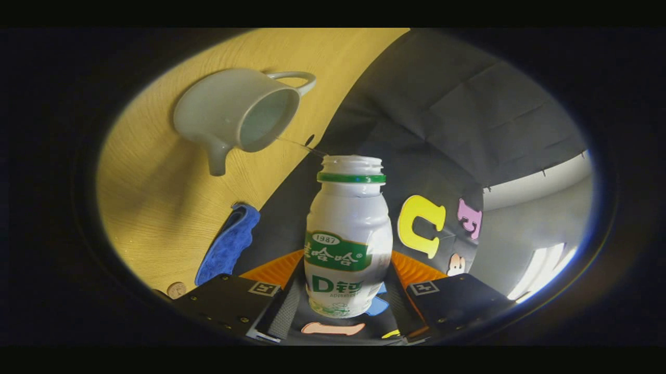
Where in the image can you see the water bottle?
[347,239]

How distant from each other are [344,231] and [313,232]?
0.062 ft

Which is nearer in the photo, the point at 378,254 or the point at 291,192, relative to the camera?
the point at 378,254

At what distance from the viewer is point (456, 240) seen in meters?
0.675

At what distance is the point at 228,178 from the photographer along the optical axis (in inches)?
7.73

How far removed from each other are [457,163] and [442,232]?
0.407m

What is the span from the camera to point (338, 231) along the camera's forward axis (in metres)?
0.085

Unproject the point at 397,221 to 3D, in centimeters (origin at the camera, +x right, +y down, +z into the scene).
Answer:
(26.9, 10.3, 62.4)

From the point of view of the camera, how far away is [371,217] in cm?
8.6

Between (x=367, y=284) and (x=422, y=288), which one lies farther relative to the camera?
(x=367, y=284)

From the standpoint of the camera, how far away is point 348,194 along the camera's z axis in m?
0.085

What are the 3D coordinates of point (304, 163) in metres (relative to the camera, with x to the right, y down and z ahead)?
(-0.106, -0.146, 0.552)

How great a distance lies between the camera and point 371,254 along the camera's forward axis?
0.087 meters

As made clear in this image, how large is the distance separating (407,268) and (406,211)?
57.3cm

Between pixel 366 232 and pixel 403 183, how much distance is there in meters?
0.578

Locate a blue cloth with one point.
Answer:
(229, 244)

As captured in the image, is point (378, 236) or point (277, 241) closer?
point (378, 236)

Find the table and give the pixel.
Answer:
(156, 208)

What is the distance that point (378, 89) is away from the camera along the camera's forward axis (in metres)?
0.492

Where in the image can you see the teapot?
(237,117)

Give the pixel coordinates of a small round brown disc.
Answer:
(175,290)

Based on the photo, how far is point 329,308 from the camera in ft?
0.318
